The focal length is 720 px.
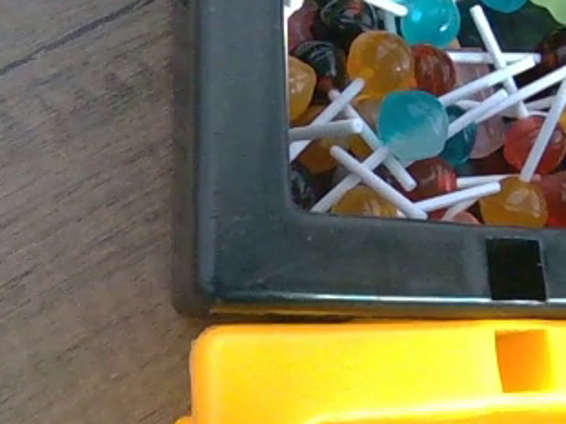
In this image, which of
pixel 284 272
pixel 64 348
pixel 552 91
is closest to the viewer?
pixel 284 272

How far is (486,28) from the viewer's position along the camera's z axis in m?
0.164

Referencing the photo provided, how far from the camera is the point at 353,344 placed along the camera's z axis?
0.078 metres

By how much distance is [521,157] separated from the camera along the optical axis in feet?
0.504

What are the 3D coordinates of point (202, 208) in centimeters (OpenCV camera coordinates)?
(-0.9, 0.0, 7.5)

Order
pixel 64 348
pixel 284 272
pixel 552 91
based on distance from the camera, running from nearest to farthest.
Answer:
pixel 284 272
pixel 64 348
pixel 552 91

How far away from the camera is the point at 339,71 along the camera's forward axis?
0.147 meters

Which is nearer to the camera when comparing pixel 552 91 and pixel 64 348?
pixel 64 348

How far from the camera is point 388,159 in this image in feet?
0.463

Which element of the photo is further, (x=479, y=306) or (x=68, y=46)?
(x=68, y=46)

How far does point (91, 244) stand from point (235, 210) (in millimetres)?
75

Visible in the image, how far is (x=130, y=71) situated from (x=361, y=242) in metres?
0.094

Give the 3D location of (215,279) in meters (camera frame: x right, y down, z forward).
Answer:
(-0.007, 0.007, 0.074)

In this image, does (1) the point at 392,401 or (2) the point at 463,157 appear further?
(2) the point at 463,157

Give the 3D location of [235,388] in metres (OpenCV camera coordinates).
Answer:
(-0.005, 0.019, 0.077)

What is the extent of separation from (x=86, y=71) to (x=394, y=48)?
6.6cm

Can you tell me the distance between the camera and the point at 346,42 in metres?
0.152

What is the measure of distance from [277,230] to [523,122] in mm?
97

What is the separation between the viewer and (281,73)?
0.271 feet

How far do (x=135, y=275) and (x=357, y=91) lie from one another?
5.8 centimetres

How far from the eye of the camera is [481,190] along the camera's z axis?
0.474 ft

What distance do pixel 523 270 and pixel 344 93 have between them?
0.069 m

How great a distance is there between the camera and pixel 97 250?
0.143 meters
